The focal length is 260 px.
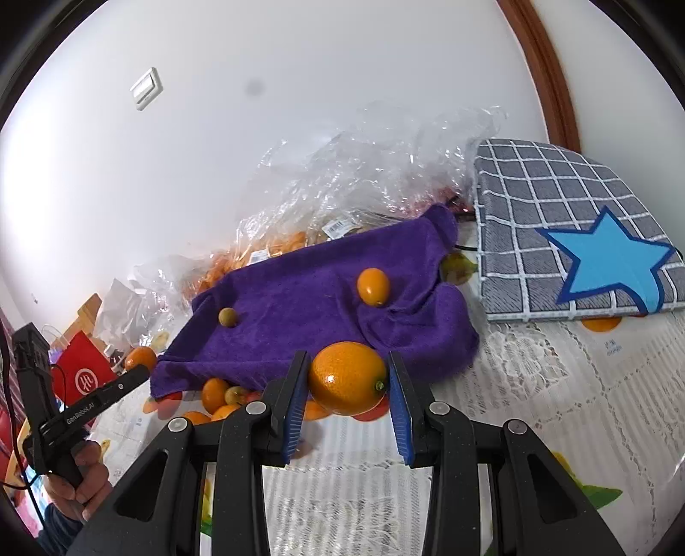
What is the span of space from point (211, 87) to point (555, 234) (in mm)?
638

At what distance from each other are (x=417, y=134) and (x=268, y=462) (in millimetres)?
350

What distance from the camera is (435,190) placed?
320mm

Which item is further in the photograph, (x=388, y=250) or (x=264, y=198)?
(x=264, y=198)

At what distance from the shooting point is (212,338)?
332 mm

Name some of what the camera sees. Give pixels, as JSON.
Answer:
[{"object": "blue star", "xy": [576, 235]}]

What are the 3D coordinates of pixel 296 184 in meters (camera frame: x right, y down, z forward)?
(-0.092, -0.191, 0.439)

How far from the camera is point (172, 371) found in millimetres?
248

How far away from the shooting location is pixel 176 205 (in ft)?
1.708

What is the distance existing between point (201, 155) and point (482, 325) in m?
0.599

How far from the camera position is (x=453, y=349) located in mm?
155

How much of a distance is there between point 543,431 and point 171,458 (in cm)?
17.5

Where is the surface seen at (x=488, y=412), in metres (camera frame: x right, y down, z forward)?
(0.088, 0.076, 0.134)

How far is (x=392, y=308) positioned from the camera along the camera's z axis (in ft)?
0.749

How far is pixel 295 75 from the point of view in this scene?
368 millimetres

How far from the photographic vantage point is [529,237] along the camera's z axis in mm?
220

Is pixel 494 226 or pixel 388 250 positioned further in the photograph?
pixel 388 250

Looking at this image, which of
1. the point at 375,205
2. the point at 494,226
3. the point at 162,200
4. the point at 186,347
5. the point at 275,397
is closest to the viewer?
the point at 275,397
